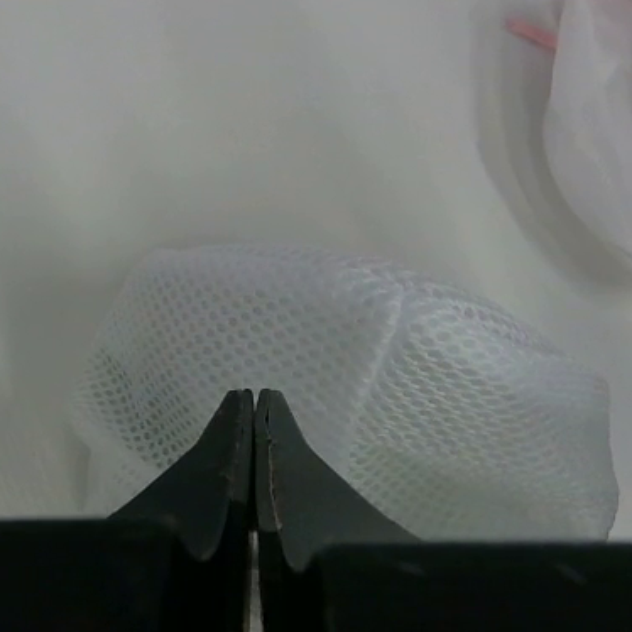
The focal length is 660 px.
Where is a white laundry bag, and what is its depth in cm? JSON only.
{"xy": [450, 414], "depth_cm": 17.9}
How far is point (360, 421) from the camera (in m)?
0.176
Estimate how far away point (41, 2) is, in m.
0.285
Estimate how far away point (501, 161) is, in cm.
36.6
